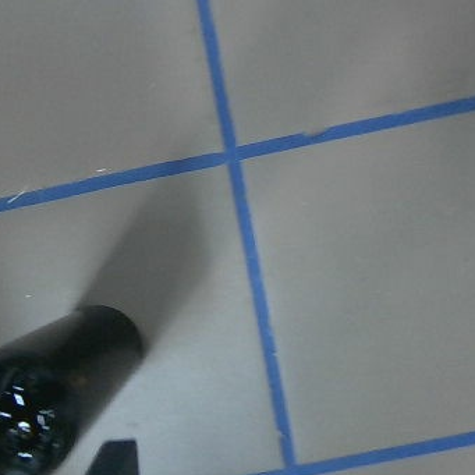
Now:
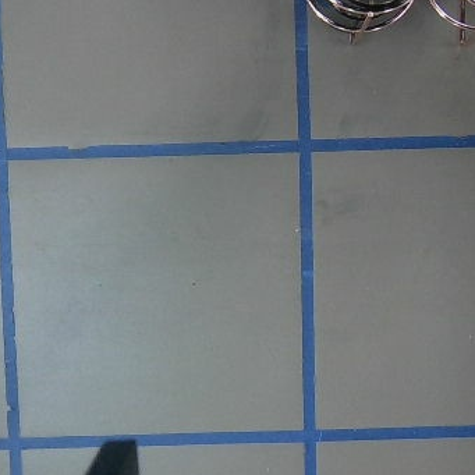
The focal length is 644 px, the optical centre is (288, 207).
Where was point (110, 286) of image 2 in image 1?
[373, 279]
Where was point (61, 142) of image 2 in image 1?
[295, 129]
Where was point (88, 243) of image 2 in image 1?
[341, 235]
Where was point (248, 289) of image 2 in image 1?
out of view
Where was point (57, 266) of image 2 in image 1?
[312, 267]
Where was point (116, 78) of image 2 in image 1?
[345, 47]
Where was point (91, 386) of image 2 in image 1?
[369, 394]
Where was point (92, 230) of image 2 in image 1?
[344, 220]
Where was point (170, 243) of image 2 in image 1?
[433, 219]
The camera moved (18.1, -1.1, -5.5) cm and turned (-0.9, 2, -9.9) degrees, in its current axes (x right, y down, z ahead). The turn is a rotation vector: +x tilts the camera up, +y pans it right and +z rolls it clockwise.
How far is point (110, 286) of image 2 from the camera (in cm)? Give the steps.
In image 1: (373, 279)
Lens distortion: small
With the camera's turn undone = (373, 279) rotated by (0.9, -2, 9.9) degrees = (338, 280)
Shift in x = 338 − 110 = 228 px
Pixels from centre = 338 − 288 = 50 px
Depth = (focal length × move right − pixels from centre × move ahead) / shift = (644 × 18.1 − 50 × (-5.5)) / 228 = (11656.4 − (-275)) / 228 = 11931.4 / 228 = 52.3 cm
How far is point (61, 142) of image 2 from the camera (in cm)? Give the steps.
In image 1: (295, 129)
Lens distortion: small
With the camera's turn undone = (295, 129) rotated by (0.9, -2, 9.9) degrees = (287, 119)
Shift in x = 287 − 61 = 226 px
Pixels from centre = 287 − 288 = -1 px
Depth = (focal length × move right − pixels from centre × move ahead) / shift = (644 × 18.1 − (-1) × (-5.5)) / 226 = (11656.4 − 5.5) / 226 = 11650.9 / 226 = 51.6 cm
